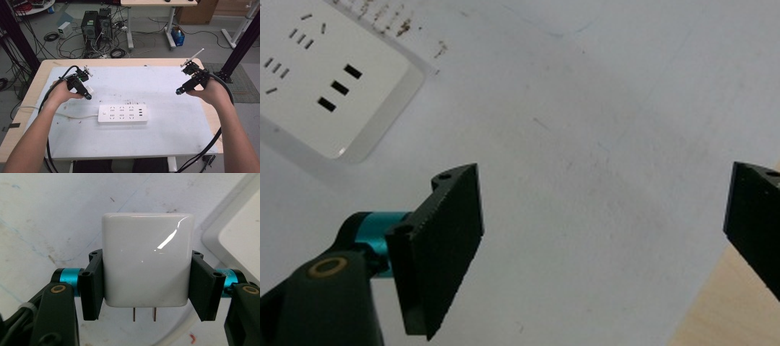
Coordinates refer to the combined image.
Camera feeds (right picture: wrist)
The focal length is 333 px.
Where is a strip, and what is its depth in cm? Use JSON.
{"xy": [314, 64], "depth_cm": 22.2}
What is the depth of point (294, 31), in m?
0.223
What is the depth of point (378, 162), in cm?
25.0
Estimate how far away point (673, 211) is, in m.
0.268
